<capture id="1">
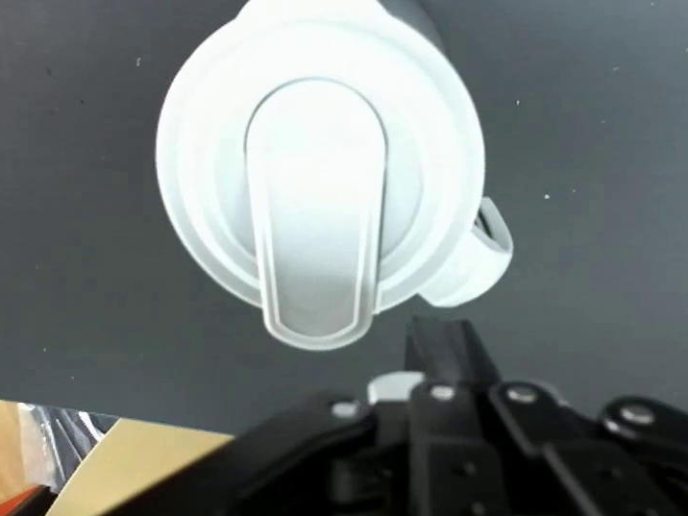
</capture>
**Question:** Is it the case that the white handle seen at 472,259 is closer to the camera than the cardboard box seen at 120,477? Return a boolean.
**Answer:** true

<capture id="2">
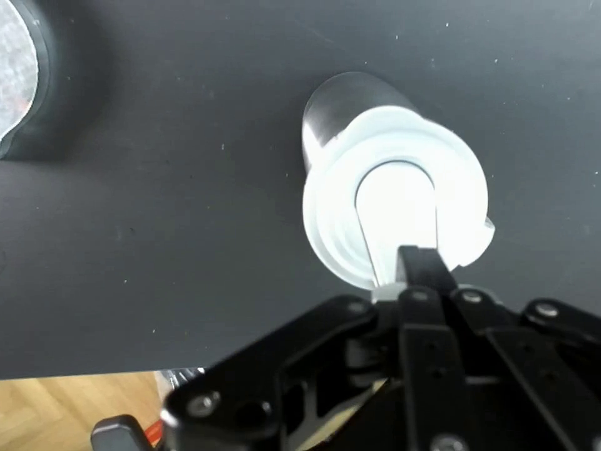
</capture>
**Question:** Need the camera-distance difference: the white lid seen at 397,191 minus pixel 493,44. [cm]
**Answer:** -19.5 centimeters

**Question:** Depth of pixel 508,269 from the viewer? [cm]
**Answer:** 48.5 centimeters

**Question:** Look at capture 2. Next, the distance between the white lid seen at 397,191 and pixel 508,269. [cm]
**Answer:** 34.0 centimeters

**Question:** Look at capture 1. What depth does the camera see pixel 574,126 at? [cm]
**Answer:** 41.1 centimeters

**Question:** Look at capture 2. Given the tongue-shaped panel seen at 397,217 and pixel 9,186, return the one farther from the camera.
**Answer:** pixel 9,186

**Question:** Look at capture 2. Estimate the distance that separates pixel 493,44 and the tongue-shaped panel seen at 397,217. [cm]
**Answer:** 27.9 centimeters

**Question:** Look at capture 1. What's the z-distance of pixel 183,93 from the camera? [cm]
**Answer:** 18.4 centimeters

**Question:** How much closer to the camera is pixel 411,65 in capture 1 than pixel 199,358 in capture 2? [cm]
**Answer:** 36.5 centimeters

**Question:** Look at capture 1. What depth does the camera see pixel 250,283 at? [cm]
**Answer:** 19.5 centimeters

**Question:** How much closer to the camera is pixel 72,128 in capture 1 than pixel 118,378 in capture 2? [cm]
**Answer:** 108.2 centimeters

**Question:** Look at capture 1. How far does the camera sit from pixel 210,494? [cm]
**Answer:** 9.6 centimeters

